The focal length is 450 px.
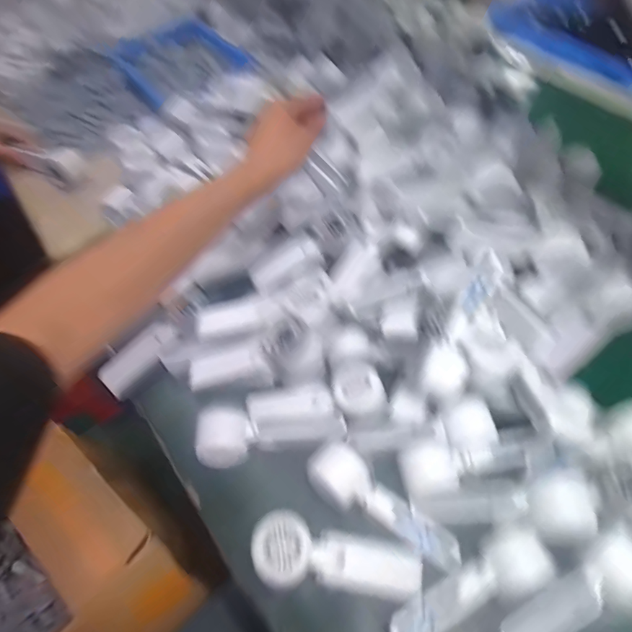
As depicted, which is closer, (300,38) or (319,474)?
(319,474)

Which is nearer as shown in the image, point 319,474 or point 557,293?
point 319,474

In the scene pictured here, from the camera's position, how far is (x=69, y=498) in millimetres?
792

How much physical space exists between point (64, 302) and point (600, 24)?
53.96 inches

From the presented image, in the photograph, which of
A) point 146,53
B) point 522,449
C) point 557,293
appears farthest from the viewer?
point 146,53

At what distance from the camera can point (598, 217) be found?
0.636m

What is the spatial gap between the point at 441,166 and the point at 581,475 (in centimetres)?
39.8

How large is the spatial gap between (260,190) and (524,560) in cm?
44.6

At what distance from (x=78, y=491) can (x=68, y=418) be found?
465mm

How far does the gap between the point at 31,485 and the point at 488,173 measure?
88.1 centimetres

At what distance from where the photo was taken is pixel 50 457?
30.57 inches

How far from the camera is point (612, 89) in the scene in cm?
112.7

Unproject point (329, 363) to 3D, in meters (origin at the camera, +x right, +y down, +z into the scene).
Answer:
(0.016, 0.056, 0.542)

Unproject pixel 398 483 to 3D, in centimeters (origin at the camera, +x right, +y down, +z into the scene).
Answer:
(8.6, 17.4, 47.2)

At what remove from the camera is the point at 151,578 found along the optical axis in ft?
2.179

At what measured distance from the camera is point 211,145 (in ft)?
2.433

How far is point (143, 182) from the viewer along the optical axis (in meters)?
0.719

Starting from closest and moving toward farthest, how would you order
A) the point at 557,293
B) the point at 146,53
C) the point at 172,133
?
1. the point at 557,293
2. the point at 172,133
3. the point at 146,53

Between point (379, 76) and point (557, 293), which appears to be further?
point (379, 76)

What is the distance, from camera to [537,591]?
0.410 m

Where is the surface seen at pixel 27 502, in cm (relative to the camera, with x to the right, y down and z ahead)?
(-50.7, 32.7, 79.5)

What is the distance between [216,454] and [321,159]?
393 millimetres

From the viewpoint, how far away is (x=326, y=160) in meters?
0.608
